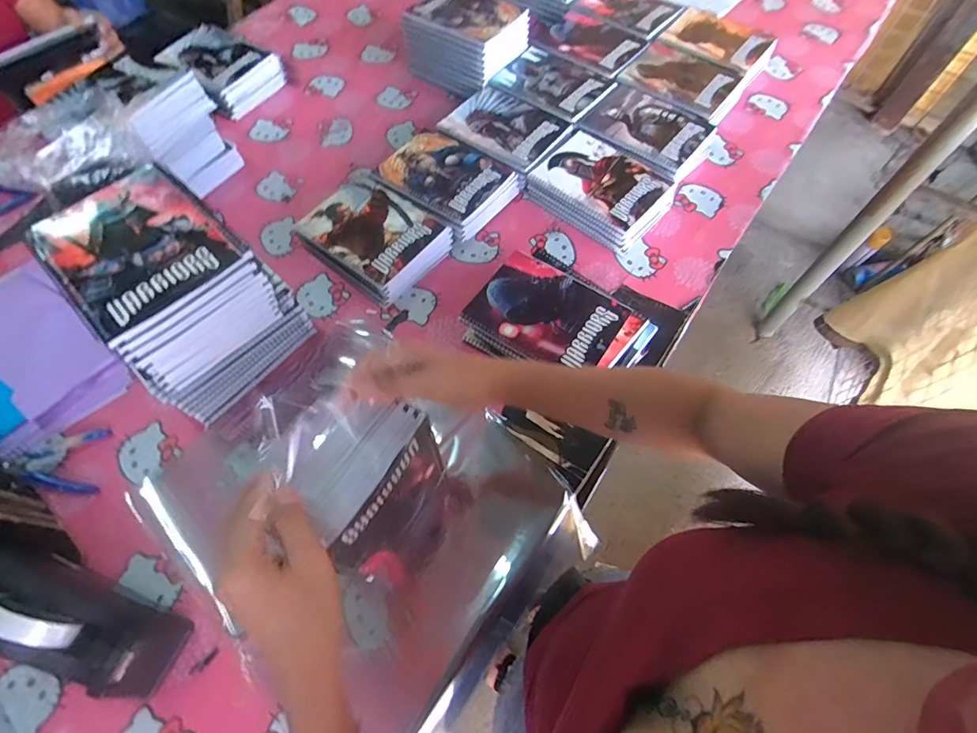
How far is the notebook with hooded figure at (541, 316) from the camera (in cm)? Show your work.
Opposite edges: (484, 284), (612, 359)
Physical span ≈ 20.8 cm
Span in pixels = √((612 − 484)² + (359 − 284)²) = 148 px
Focal length ≈ 470 px
Depth = focal length × physical span / span in pixels = 470 × 20.8 / 148 = 66.1 cm
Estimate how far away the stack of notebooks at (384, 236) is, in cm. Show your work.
Opposite edges: (323, 200), (426, 274)
Physical span ≈ 20.5 cm
Span in pixels = √((426 − 323)² + (274 − 200)²) = 127 px
Depth = focal length × physical span / span in pixels = 470 × 20.5 / 127 = 75.9 cm
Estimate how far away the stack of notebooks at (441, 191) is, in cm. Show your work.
Opposite edges: (405, 143), (498, 214)
Physical span ≈ 20.4 cm
Span in pixels = √((498 − 405)² + (214 − 143)²) = 117 px
Depth = focal length × physical span / span in pixels = 470 × 20.4 / 117 = 81.9 cm
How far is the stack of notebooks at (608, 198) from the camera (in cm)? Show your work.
Opposite edges: (547, 157), (654, 224)
Physical span ≈ 21.8 cm
Span in pixels = √((654 − 547)² + (224 − 157)²) = 126 px
Depth = focal length × physical span / span in pixels = 470 × 21.8 / 126 = 81.3 cm
